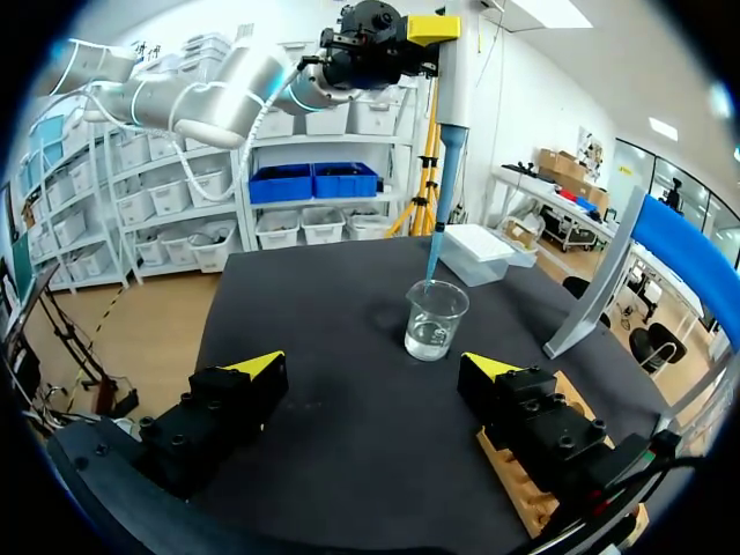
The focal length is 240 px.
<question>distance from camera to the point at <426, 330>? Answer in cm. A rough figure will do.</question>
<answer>25cm</answer>
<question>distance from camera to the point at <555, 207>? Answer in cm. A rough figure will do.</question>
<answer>150cm</answer>
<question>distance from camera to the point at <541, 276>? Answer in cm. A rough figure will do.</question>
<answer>46cm</answer>
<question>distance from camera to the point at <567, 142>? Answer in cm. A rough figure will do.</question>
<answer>245cm</answer>
